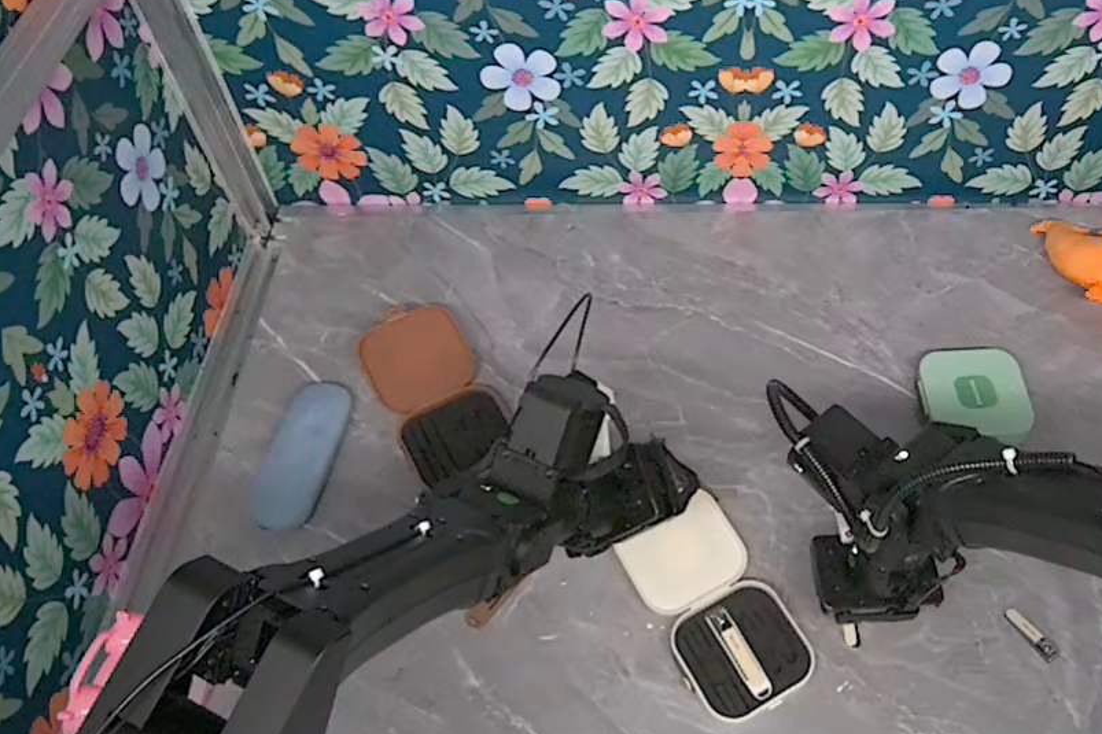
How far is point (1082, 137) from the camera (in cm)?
118.9
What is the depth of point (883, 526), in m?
0.683
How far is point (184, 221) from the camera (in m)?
1.118
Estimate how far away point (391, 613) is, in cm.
54.5
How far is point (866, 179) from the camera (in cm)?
122.7
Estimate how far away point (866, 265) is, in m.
1.183
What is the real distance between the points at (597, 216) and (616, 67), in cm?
20.3
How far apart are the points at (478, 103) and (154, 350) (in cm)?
43.4
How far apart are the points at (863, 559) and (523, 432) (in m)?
0.287
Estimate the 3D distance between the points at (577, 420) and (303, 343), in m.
0.511
